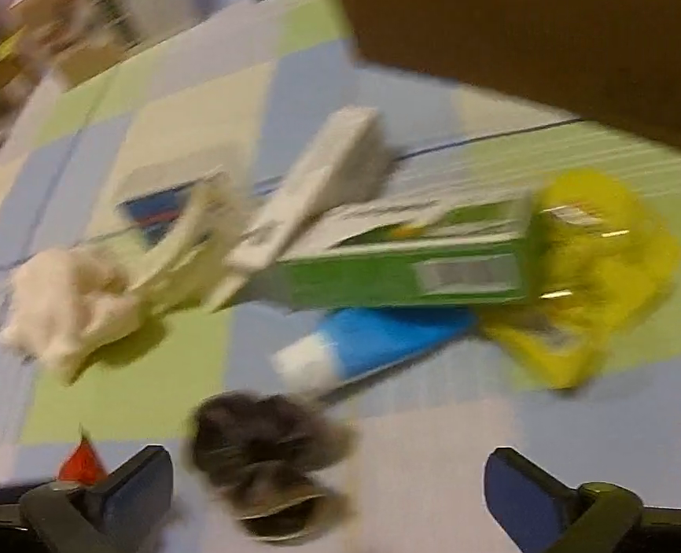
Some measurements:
Of the spot at 363,68 and the spot at 375,0, which one is farther from the camera?
spot at 363,68
What depth would a depth sensor at the camera report for the spot at 473,306, in inches? Round it. Just the number.
10
ok so the spot at 222,27 and the spot at 590,231, which one is further away from the camera in this shot
spot at 222,27
